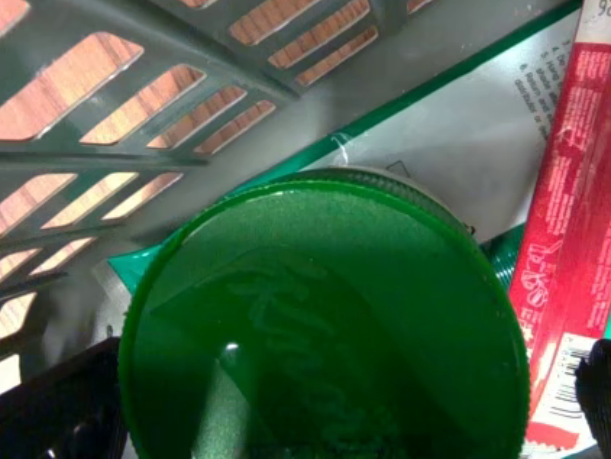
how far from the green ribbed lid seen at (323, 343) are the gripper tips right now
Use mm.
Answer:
27 millimeters
